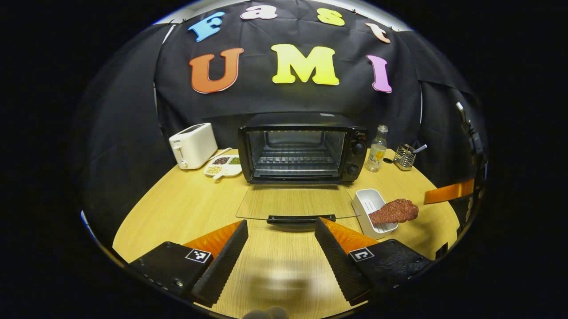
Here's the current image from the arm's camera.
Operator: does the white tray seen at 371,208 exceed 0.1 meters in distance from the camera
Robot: yes
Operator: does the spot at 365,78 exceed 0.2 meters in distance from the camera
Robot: yes
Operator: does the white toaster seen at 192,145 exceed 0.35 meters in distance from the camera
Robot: yes
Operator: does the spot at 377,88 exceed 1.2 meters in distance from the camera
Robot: no
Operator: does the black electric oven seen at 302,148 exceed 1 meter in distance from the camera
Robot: no
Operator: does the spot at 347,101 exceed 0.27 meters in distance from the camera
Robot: yes
